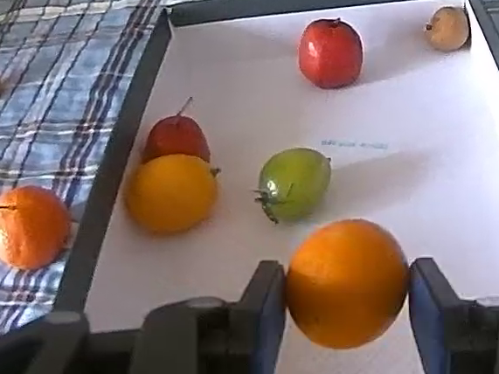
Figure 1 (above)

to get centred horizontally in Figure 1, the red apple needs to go left.
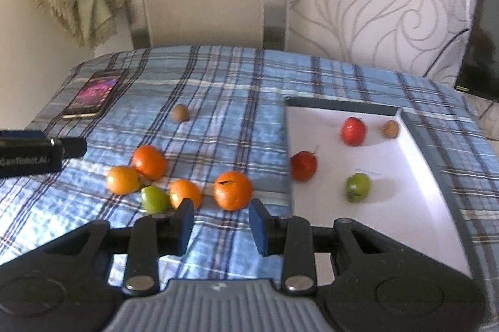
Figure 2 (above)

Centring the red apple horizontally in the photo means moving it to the left.
